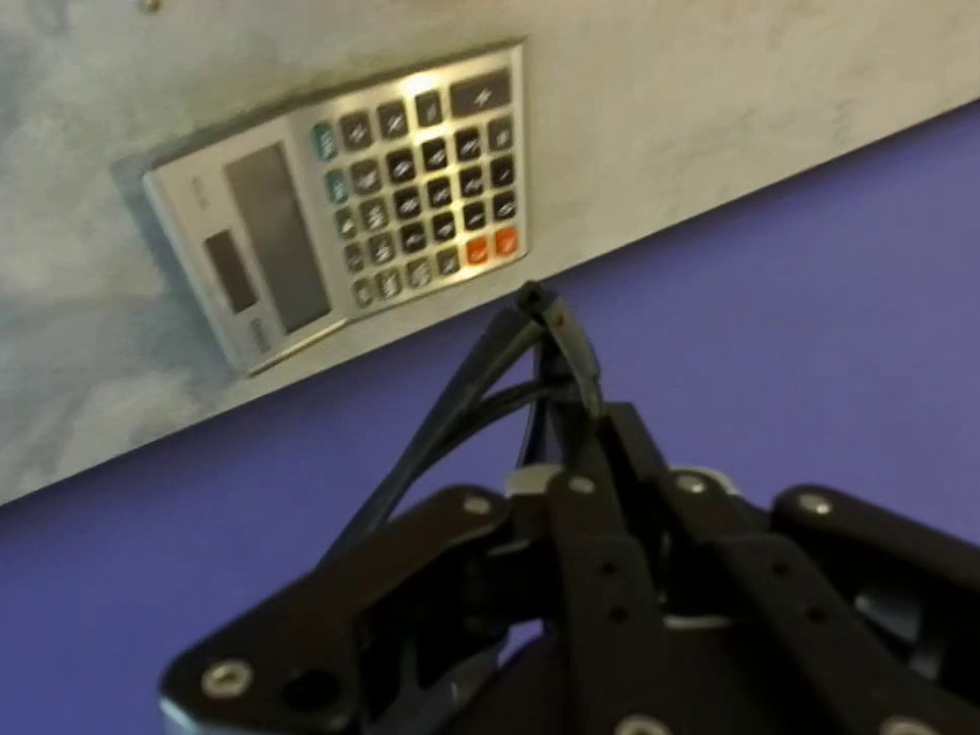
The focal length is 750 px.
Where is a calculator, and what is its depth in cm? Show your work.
Position in the image: (348, 207)
Edges: (187, 274), (523, 132)
Size in the image = √((523 − 187)² + (274 − 132)²) = 365 px
Actual size ≈ 14.4 cm
Depth = focal length × actual size / size in the image = 750 × 14.4 / 365 = 29.6 cm
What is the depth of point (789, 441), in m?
0.441
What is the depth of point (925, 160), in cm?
44.0
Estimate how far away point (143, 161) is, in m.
0.267
